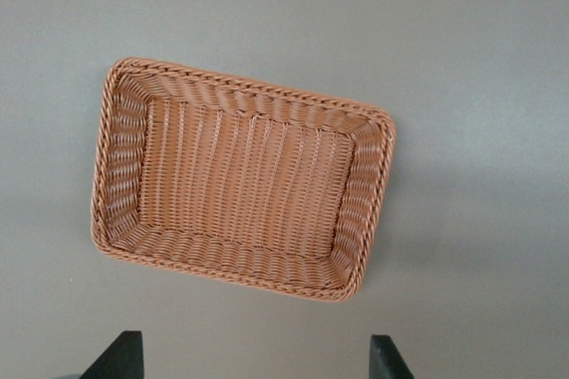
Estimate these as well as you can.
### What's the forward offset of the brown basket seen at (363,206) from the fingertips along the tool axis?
About 32.5 cm, forward only.

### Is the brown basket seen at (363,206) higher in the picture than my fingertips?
Yes.

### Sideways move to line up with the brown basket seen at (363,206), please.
11.3 cm to the right or so.

